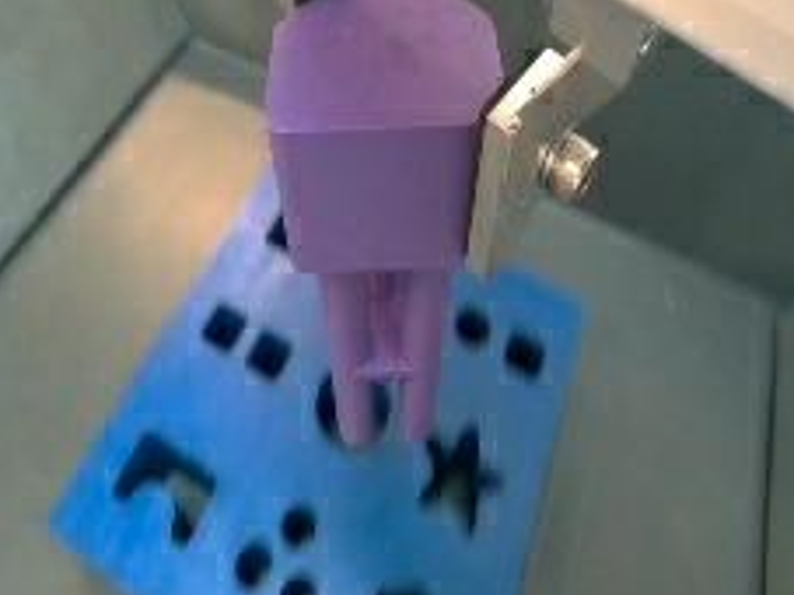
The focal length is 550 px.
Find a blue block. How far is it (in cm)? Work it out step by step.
Pixel: (222, 495)
Edges: (130, 386), (527, 544)
Size in pixels = √((527 - 130)² + (544 - 386)²) = 427 px
True size ≈ 22.9 cm
Distance = focal length × true size / size in pixels = 550 × 22.9 / 427 = 29.5 cm
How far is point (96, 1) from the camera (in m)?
0.48
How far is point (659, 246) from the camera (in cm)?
41.6
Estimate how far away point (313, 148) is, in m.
0.11
